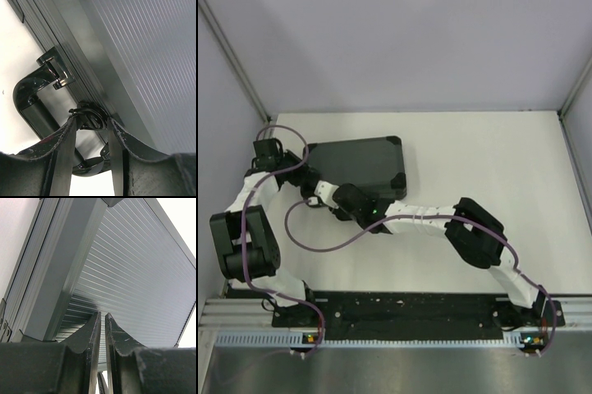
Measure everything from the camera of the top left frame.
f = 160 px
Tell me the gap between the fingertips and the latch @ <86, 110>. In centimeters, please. 1.3 cm
